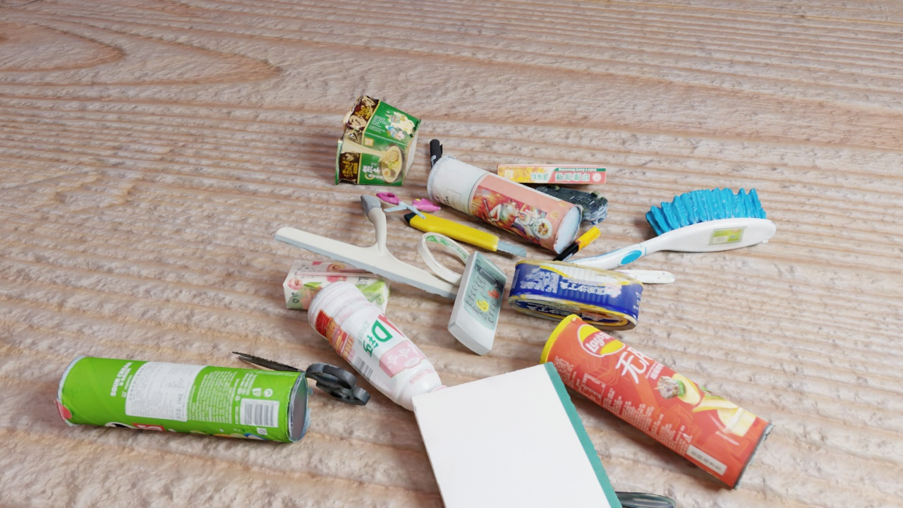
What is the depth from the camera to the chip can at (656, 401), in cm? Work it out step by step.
Edges: (549, 336), (754, 456)
Real size parallel to the image plane ≈ 23.3 cm
Size in the image = √((754 - 549)² + (456 - 336)²) = 238 px
Focal length ≈ 650 px
Distance from the camera = focal length × real size / size in the image = 650 × 23.3 / 238 = 63.6 cm
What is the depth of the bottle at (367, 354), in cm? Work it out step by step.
Edges: (320, 289), (424, 393)
Real size parallel to the image plane ≈ 15.7 cm
Size in the image = √((424 - 320)² + (393 - 289)²) = 147 px
Distance from the camera = focal length × real size / size in the image = 650 × 15.7 / 147 = 69.4 cm
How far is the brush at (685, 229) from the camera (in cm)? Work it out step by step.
Edges: (572, 261), (775, 229)
Real size parallel to the image plane ≈ 27.2 cm
Size in the image = √((775 - 572)² + (261 - 229)²) = 206 px
Distance from the camera = focal length × real size / size in the image = 650 × 27.2 / 206 = 85.8 cm
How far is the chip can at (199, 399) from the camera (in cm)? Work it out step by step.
Edges: (58, 389), (308, 409)
Real size parallel to the image plane ≈ 25.0 cm
Size in the image = √((308 - 58)² + (409 - 389)²) = 251 px
Distance from the camera = focal length × real size / size in the image = 650 × 25.0 / 251 = 64.7 cm
